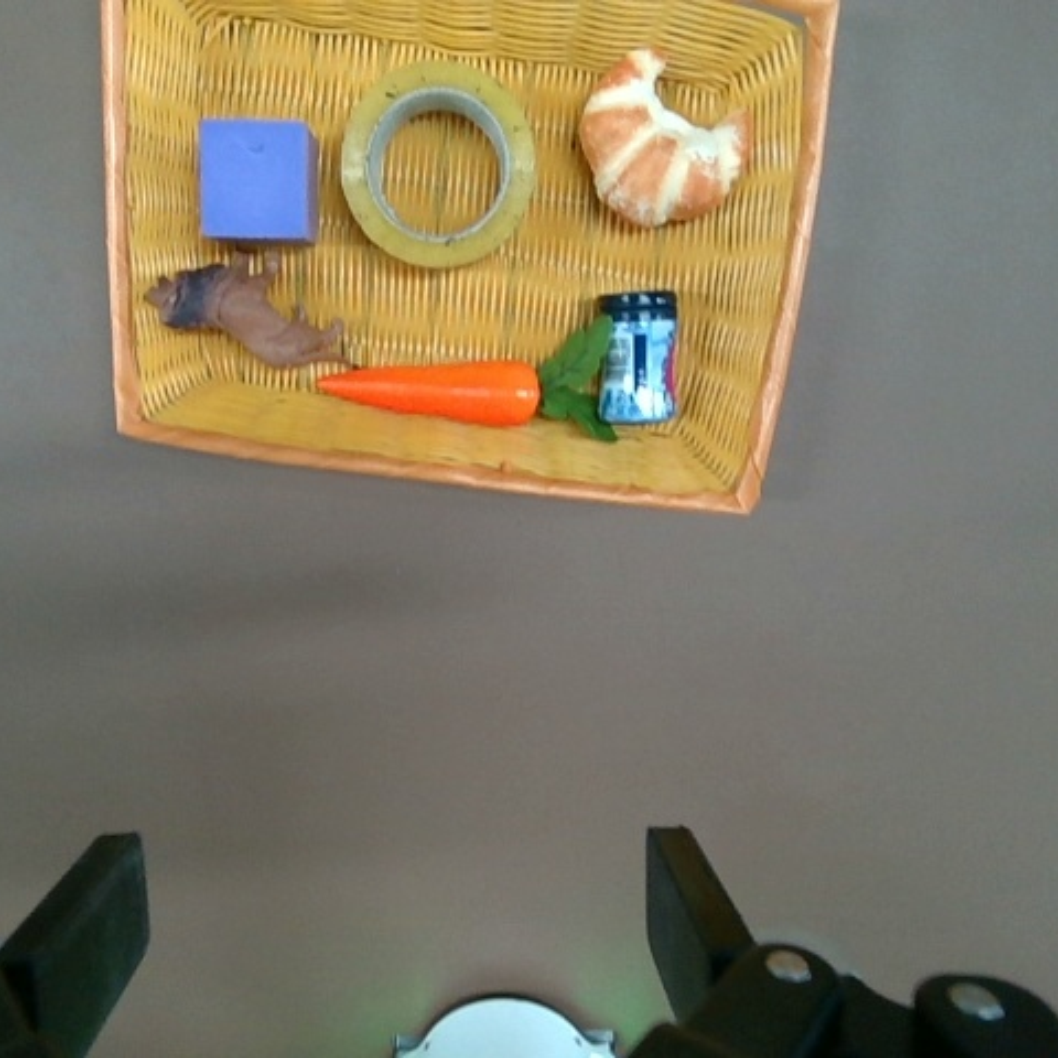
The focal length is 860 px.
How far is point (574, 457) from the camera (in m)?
0.544
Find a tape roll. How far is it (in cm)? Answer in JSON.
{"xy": [417, 89], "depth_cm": 48.0}
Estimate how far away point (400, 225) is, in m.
0.514
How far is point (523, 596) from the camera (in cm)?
60.2
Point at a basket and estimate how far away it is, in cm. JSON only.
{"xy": [181, 60], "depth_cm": 50.3}
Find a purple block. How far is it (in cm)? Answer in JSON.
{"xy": [256, 164], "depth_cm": 47.9}
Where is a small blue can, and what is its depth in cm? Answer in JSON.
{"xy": [638, 373], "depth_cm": 52.0}
